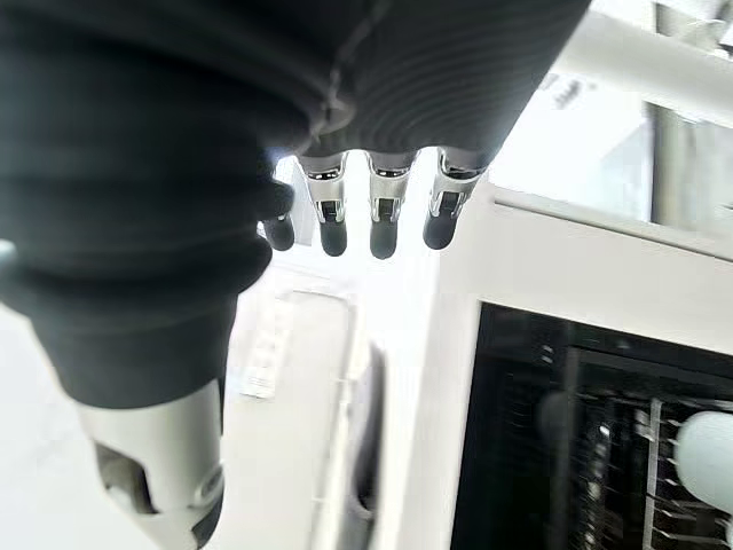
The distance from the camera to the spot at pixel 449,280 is 265 mm.
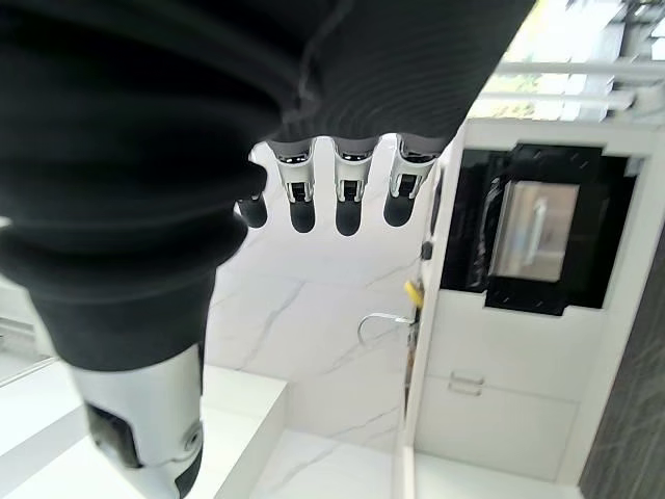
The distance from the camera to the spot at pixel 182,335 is 64 mm.
